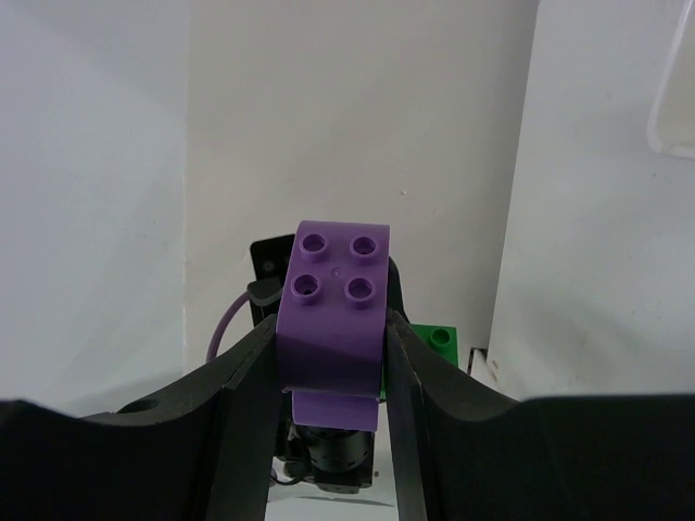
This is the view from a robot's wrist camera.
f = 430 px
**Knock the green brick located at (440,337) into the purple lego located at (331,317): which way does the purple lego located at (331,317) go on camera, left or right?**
left

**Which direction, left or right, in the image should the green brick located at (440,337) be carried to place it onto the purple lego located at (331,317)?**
left

